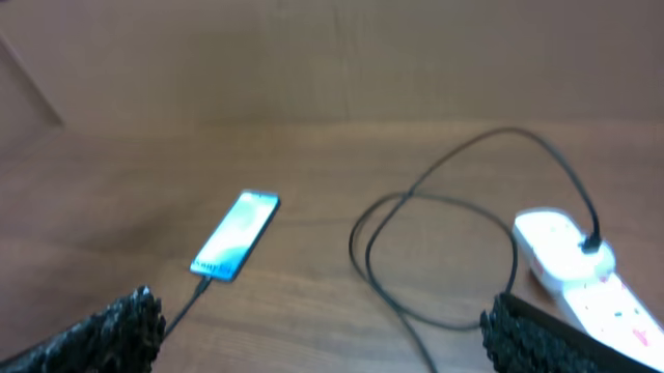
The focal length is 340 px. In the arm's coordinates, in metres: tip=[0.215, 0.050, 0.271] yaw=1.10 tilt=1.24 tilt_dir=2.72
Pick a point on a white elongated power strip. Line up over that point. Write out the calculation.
White elongated power strip: pixel (603, 309)
Going straight down, the gripper lands: below the picture
Error right in the picture ≈ 0.226 m
Error up in the picture ≈ 0.105 m
Picture right, in the arm's axes = (cos(yaw), sin(yaw)) = (cos(1.10), sin(1.10)) = (0.454, 0.891)
Picture up, in the arm's axes = (-sin(yaw), cos(yaw)) = (-0.891, 0.454)
Move = error right · picture right + error up · picture up = 0.226 · (0.454, 0.891) + 0.105 · (-0.891, 0.454) = (0.009, 0.249) m
Goal = tip + move = (0.215, 0.050) + (0.009, 0.249) = (0.224, 0.299) m
Length of the move = √(0.009² + 0.249²) = 0.249 m
Lined up before the move (within 0.02 m)? 0.249 ≥ 0.02, so no
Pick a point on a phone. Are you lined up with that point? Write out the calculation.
Phone: pixel (220, 259)
Going straight down, the gripper lands: below the picture
Error right in the picture ≈ -0.201 m
Error up in the picture ≈ 0.223 m
Picture right, in the arm's axes = (cos(yaw), sin(yaw)) = (cos(1.10), sin(1.10)) = (0.454, 0.891)
Picture up, in the arm's axes = (-sin(yaw), cos(yaw)) = (-0.891, 0.454)
Move = error right · picture right + error up · picture up = -0.201 · (0.454, 0.891) + 0.223 · (-0.891, 0.454) = (-0.290, -0.078) m
Goal = tip + move = (0.215, 0.050) + (-0.290, -0.078) = (-0.075, -0.028) m
Length of the move = √((-0.290)² + (-0.078)²) = 0.300 m
Lined up (within 0.02 m)? 0.300 ≥ 0.02, so no
